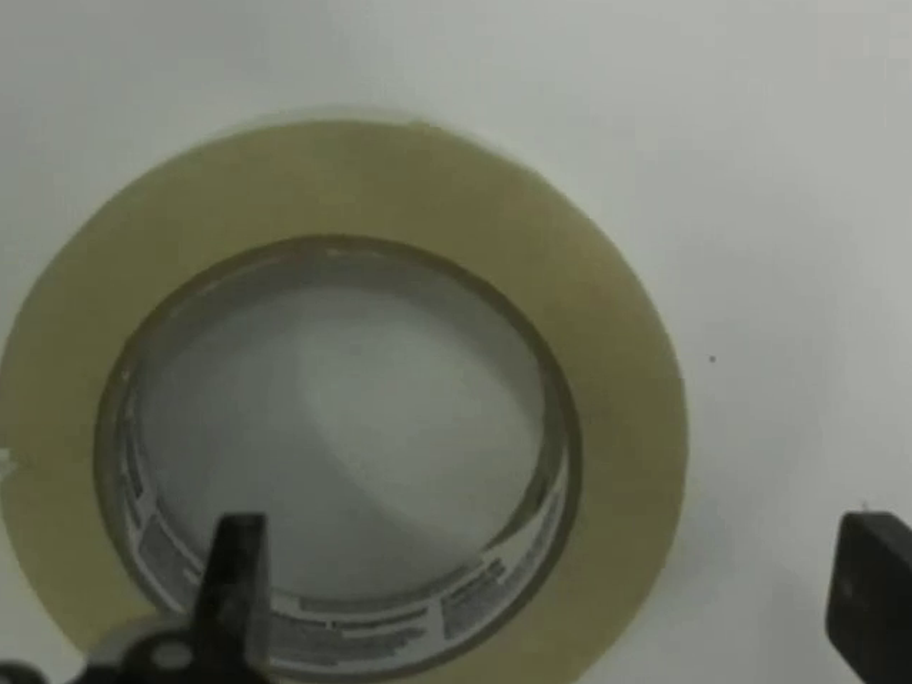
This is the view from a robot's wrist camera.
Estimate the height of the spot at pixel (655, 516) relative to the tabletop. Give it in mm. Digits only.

23

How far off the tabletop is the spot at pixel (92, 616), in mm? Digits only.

22

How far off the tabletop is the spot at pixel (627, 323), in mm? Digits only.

25

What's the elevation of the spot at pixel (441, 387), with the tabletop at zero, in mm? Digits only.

0

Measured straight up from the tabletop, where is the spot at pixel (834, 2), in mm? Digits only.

0

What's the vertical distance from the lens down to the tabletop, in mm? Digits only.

183

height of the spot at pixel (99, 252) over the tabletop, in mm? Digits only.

28

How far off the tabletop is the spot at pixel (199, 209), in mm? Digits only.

27

